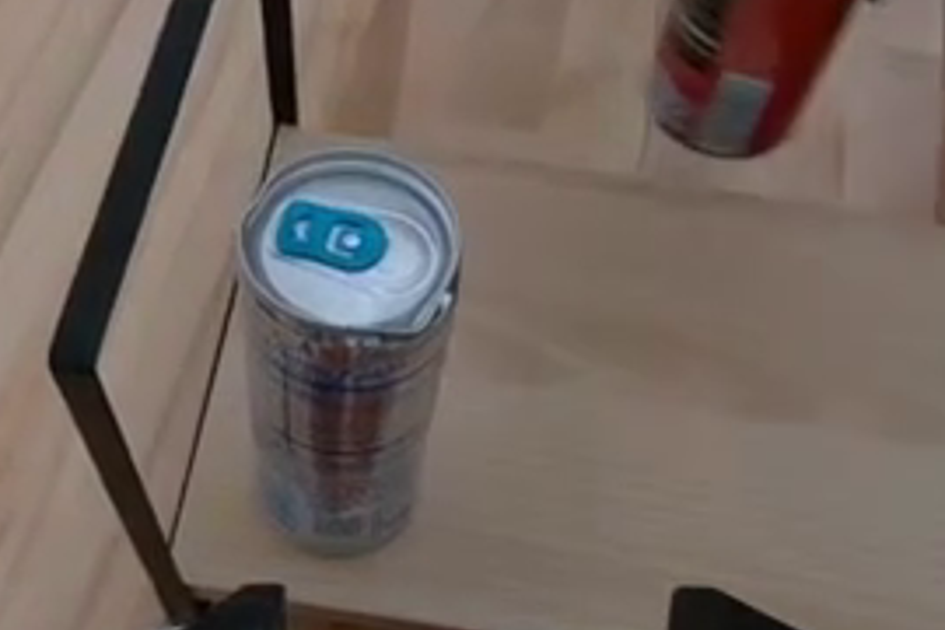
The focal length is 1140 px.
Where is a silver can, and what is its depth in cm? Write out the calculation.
Pixel: (355, 222)
Edges: (246, 353), (442, 353)
Apparent size = 442 − 246 = 196 px
Real size ≈ 4.8 cm
Depth = focal length × real size ÷ apparent size = 1140 × 4.8 ÷ 196 = 27.9 cm
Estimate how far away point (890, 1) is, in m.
0.57
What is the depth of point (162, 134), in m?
0.28
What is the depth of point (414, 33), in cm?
54.9
